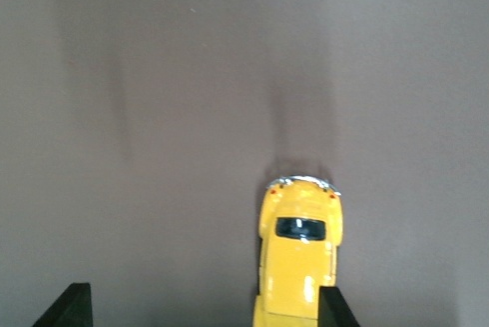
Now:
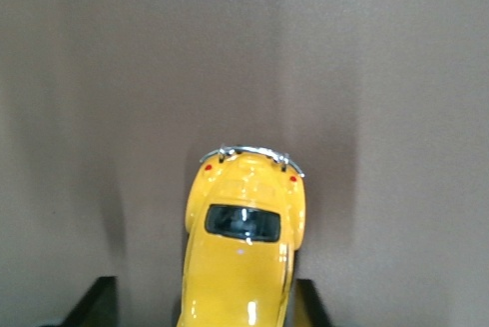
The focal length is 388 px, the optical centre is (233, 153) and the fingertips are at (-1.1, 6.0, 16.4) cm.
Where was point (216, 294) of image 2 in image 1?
[283, 279]
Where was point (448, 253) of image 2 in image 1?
[451, 244]
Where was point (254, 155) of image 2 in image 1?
[304, 182]
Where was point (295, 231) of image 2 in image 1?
[336, 232]
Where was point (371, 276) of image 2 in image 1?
[394, 263]
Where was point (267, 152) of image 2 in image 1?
[313, 179]
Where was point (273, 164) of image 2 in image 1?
[317, 187]
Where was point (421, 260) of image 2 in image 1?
[431, 250]
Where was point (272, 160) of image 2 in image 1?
[317, 184]
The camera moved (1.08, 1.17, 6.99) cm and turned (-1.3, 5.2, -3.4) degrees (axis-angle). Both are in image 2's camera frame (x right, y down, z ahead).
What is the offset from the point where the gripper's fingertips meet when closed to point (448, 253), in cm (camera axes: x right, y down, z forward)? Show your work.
Match in image 1: (451, 244)
Lens distortion: small
With the camera's turn undone = (451, 244) rotated by (1.3, -5.2, 3.4) degrees = (401, 242)
Shift in x = 401 - 448 = -47 px
Pixels from centre = 401 - 233 = 168 px
Depth = (focal length * move right - pixels from centre * move ahead) / shift = (388 * 1.08 - 168 * 6.99) / (-47) = (419.04 - 1174.32) / (-47) = -755.28 / (-47) = 16.1 cm
Right of the camera ≈ 9.1 cm
Down from the camera ≈ 4.2 cm
From the fingertips = (right, down, depth) - fingertips = (9.1, 4.2, 16.1) - (-1.1, 6.0, 16.4) = (10.2, -1.8, -0.3) cm
Would the fingertips close on that exact spot? no
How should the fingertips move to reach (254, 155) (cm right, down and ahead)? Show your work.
Match in image 1: (304, 182)
Lens distortion: small
With the camera's turn undone = (304, 182) rotated by (1.3, -5.2, 3.4) degrees = (266, 176)
Shift in y = 176 - 155 = 21 px
Pixels from centre = 176 - 153 = 23 px
Depth = (focal length * move down - pixels from centre * move ahead) / shift = (388 * 1.17 - 23 * 6.99) / 21 = (453.96 - 160.77) / 21 = 293.19 / 21 = 14.0 cm
Right of the camera = (x - centre x) * depth / focal length = (254 - 233) * 14.0 / 388 = 0.8 cm
Down from the camera = (y - centre y) * depth / focal length = (155 - 153) * 14.0 / 388 = 0.1 cm
From the fingertips = (right, down, depth) - fingertips = (0.8, 0.1, 14.0) - (-1.1, 6.0, 16.4) = (1.9, -5.9, -2.4) cm
Would the fingertips close on that exact spot? no
